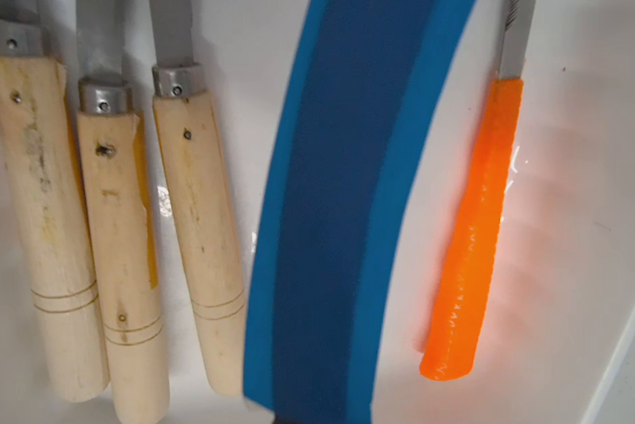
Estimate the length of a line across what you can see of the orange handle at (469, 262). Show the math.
True span ≈ 14.5 cm
Edges: (443, 380), (510, 78)
Apparent span = √((510 − 443)² + (380 − 78)²) = 309 px
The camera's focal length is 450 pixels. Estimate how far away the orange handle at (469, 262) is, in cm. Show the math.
Depth = focal length × true span / apparent span = 450 × 14.5 / 309 = 21.1 cm
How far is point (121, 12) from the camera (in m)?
0.145
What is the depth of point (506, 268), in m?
0.219
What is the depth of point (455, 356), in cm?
23.8
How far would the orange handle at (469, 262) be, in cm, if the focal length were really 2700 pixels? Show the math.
Depth = focal length × true span / apparent span = 2700 × 14.5 / 309 = 126.7 cm
